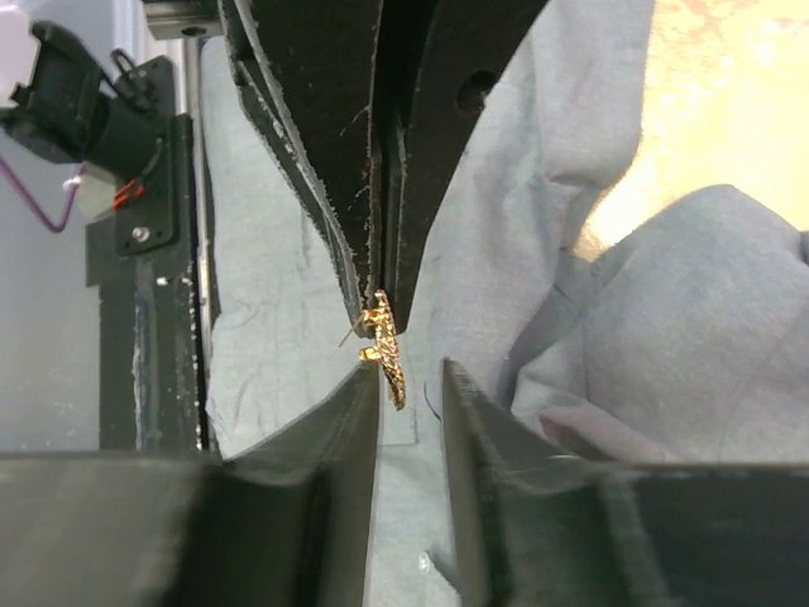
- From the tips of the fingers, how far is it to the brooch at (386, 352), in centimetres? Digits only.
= 1.6
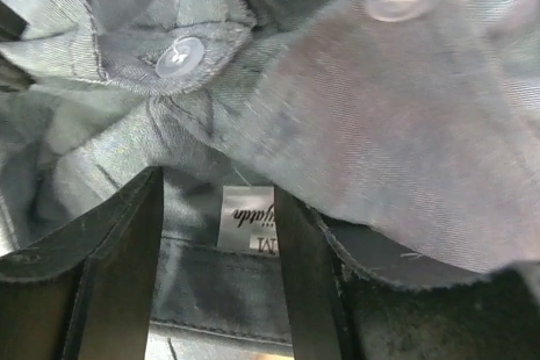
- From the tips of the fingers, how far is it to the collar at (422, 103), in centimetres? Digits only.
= 6.9
